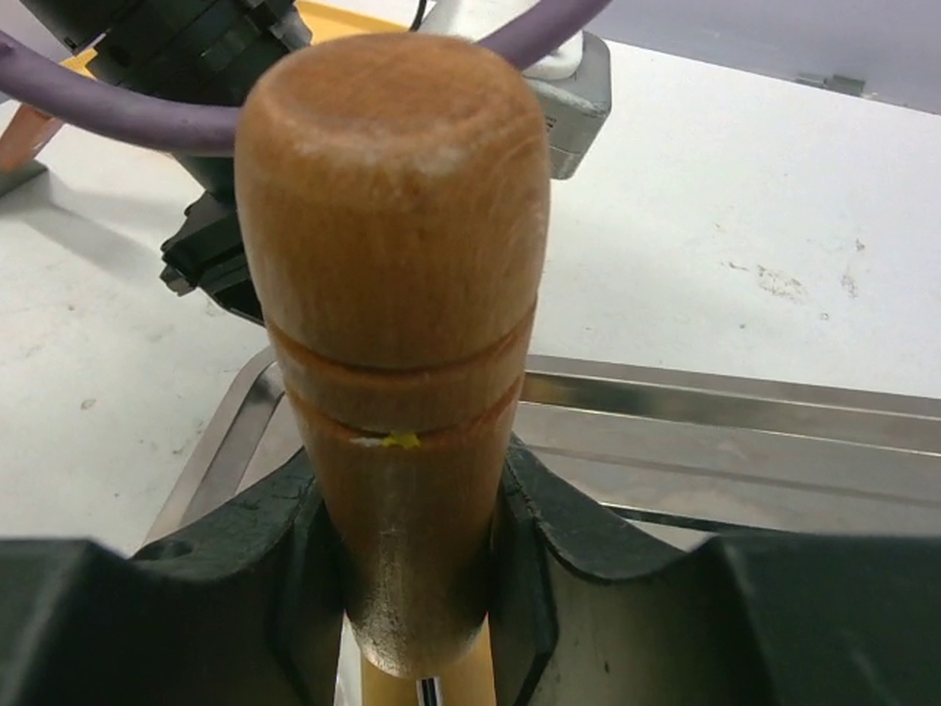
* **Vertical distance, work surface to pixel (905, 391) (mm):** 0
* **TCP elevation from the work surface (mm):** 104
